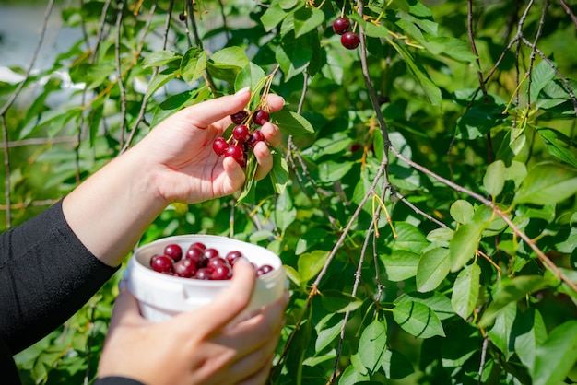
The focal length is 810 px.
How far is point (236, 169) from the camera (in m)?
0.781
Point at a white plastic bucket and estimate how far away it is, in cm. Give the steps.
Pixel: (197, 290)
Edges: (127, 283), (284, 272)
Apparent span = √((284 - 127)² + (283 - 272)²) = 157 px
Real span ≈ 13.0 cm
Depth = focal length · real span / apparent span = 810 · 13.0 / 157 = 67.1 cm
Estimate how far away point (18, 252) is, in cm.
86.2
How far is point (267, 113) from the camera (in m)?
0.782
